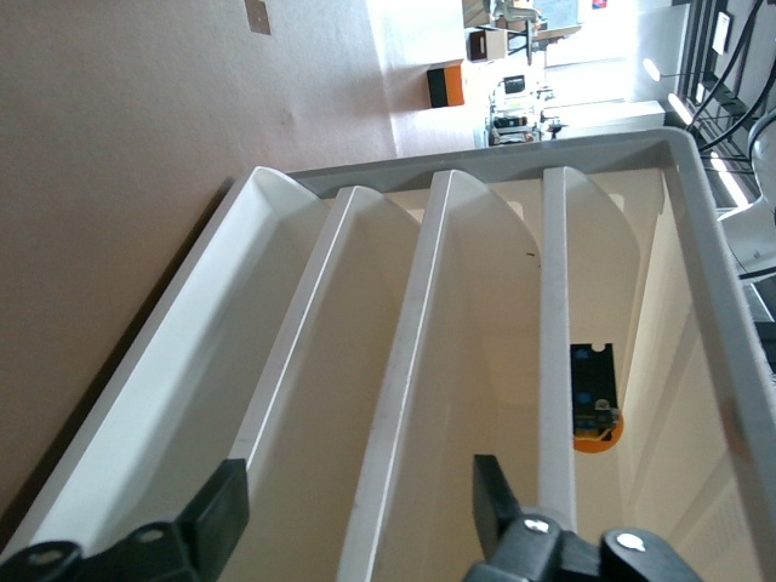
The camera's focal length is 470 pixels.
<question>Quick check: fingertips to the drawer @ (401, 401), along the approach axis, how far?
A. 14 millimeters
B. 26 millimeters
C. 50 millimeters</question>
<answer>B</answer>
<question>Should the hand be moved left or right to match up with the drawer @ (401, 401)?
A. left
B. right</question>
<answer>B</answer>
